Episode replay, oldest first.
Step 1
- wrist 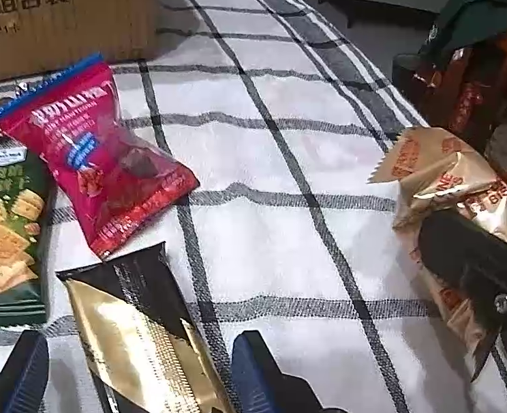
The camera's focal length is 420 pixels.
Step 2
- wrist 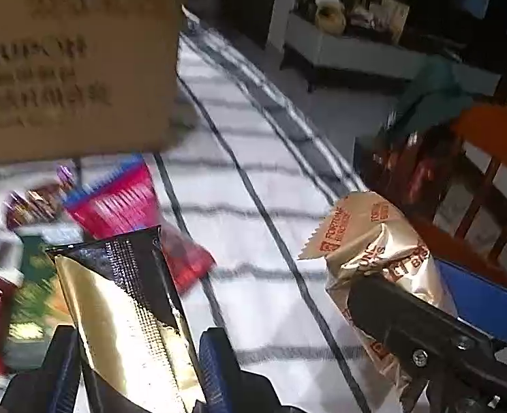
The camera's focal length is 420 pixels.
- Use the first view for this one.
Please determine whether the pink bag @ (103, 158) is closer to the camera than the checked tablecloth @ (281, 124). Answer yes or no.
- yes
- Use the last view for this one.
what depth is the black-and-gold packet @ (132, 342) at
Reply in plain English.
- The image puts the black-and-gold packet @ (132, 342) at a depth of 11.0 centimetres.
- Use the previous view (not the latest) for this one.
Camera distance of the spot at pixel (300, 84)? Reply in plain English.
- Seen from the camera, the spot at pixel (300, 84) lies at a depth of 25.1 centimetres.
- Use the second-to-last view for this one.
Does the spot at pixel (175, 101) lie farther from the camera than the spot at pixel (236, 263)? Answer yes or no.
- yes
